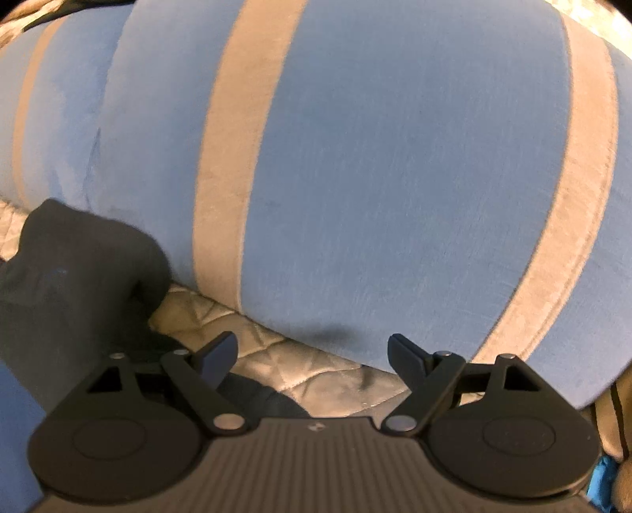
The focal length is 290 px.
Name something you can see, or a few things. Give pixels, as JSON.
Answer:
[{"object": "garment", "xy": [75, 272]}]

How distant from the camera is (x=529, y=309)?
5.90 inches

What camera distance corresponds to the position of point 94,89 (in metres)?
0.20

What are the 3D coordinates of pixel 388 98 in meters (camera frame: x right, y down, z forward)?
(0.037, -0.086, 0.131)

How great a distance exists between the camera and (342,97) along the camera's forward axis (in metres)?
0.14

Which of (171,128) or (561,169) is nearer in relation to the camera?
(561,169)

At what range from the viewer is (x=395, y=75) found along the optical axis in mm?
126

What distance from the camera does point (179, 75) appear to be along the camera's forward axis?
0.507 feet

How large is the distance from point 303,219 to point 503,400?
0.14 meters

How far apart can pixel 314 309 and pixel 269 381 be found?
0.215 ft

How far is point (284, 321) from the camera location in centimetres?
21.3

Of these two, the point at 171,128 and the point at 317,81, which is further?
the point at 171,128

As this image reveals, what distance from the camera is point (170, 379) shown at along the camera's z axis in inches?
2.87

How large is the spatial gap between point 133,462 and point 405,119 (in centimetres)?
16.6

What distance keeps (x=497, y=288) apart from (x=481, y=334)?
3.6 centimetres

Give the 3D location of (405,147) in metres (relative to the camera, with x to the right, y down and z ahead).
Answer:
(0.046, -0.061, 0.138)

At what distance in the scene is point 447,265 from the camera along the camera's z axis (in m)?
0.16

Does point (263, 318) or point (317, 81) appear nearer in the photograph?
point (317, 81)
